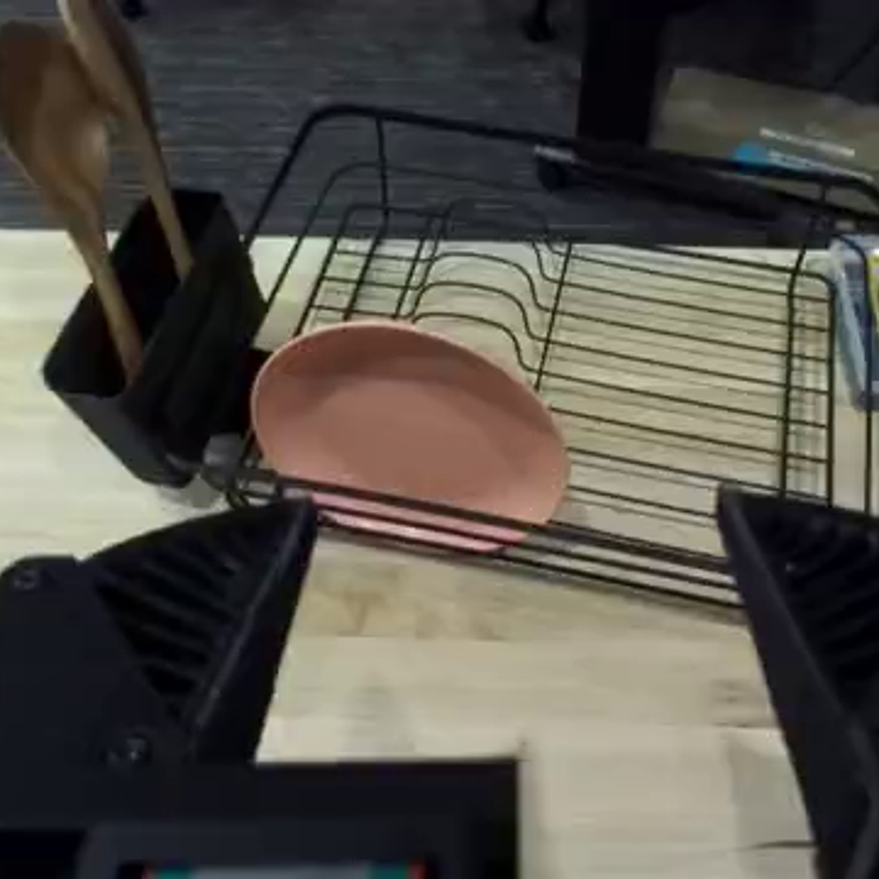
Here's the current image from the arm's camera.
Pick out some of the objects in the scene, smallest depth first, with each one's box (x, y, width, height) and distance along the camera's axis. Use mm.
1. wooden spoon: [59, 0, 134, 281]; 484 mm
2. pink oval plate: [251, 320, 318, 232]; 485 mm
3. black utensil holder: [42, 190, 224, 296]; 517 mm

